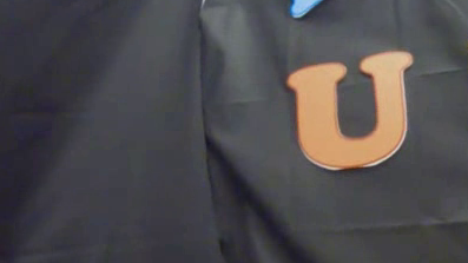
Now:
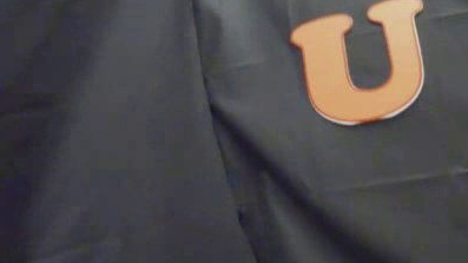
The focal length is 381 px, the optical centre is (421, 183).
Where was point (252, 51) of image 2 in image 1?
[251, 88]
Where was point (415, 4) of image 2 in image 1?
[405, 59]
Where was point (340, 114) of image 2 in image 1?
[325, 159]
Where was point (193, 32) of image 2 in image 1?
[199, 63]
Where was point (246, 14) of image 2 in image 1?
[249, 52]
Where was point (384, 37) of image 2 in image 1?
[374, 89]
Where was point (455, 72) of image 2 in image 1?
[435, 128]
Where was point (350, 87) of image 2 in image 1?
[337, 135]
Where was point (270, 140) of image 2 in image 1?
[257, 176]
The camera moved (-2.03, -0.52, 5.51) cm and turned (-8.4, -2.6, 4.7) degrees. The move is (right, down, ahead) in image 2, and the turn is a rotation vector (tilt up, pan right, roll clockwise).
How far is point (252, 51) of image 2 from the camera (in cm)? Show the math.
Match in image 1: (251, 88)
Lens distortion: too large to triangulate
Depth by eye ≈ 80.5 cm
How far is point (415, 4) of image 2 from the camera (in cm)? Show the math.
Match in image 1: (405, 59)
Lens distortion: too large to triangulate
Depth by eye ≈ 76.5 cm
